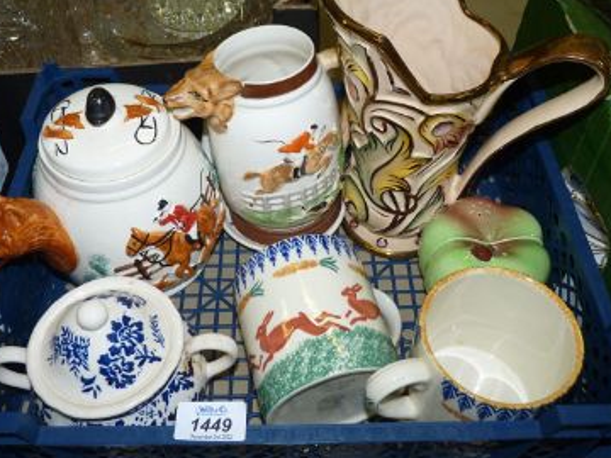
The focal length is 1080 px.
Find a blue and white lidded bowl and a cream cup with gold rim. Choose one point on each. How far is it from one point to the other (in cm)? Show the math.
Blue and white lidded bowl: pixel (112, 357), depth ~ 67.2 cm
Cream cup with gold rim: pixel (482, 351), depth ~ 76.5 cm
Gap in the image plane ~ 24.6 cm
Depth gap = 76.5 - 67.2 = 9.3 cm
Distance = sqrt(gap in the image plane**2 + depth gap**2) = sqrt(24.6**2 + 9.3**2) = 26.3 cm
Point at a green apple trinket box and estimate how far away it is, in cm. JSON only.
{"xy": [482, 241], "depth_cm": 76.2}
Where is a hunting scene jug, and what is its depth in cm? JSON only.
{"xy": [111, 195], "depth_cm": 70.6}
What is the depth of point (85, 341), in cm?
67.3
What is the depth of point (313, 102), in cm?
72.1
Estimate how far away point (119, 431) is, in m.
0.655
